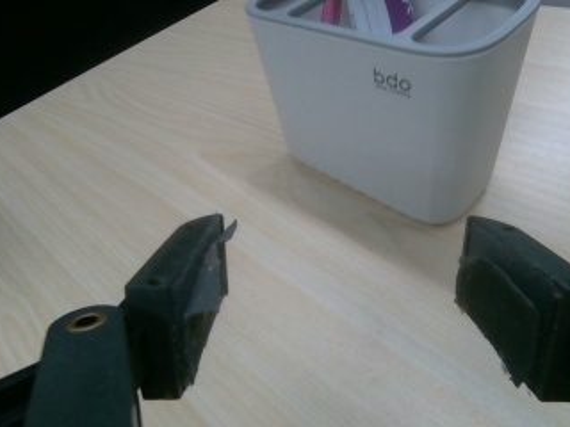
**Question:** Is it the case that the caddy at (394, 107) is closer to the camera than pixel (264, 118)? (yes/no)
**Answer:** Yes

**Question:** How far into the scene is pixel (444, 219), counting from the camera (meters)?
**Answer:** 0.223 m

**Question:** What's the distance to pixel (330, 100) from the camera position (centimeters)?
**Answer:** 21.6 cm

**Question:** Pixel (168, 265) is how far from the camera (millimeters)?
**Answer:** 76 mm

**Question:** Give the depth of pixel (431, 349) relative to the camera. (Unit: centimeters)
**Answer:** 18.6 cm

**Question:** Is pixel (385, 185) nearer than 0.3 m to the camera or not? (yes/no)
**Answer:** Yes

